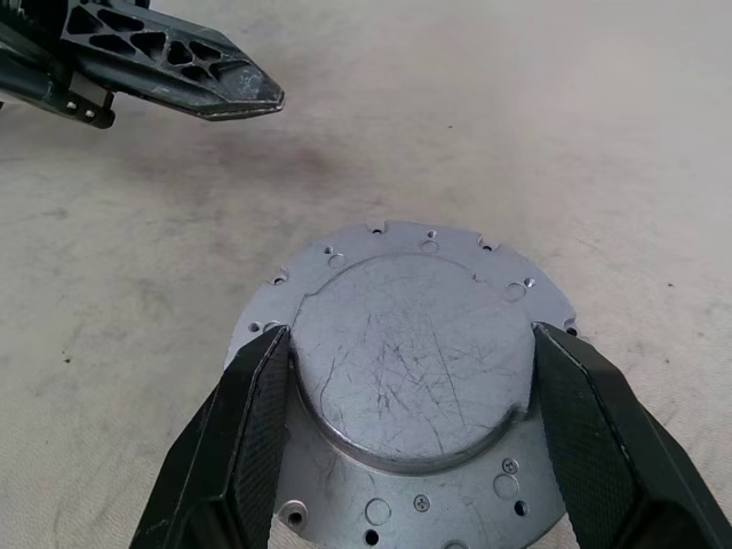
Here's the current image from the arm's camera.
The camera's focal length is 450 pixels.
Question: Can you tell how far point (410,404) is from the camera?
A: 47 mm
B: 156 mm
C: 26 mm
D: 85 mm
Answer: D

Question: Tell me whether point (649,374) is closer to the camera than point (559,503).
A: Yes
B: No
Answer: B

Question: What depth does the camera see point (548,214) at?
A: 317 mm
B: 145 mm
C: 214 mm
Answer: B

